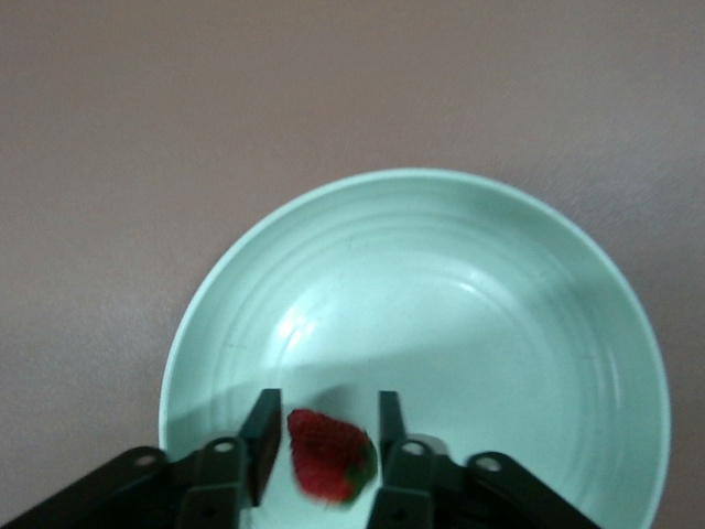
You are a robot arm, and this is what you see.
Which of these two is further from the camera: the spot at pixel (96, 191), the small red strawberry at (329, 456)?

the spot at pixel (96, 191)

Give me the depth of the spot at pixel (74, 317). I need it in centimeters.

19.0 cm

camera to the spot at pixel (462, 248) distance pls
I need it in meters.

0.184 m

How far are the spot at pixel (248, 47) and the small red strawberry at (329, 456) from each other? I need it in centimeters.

17.7 cm

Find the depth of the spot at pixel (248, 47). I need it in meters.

0.194 m

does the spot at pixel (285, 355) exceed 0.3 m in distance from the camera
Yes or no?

no

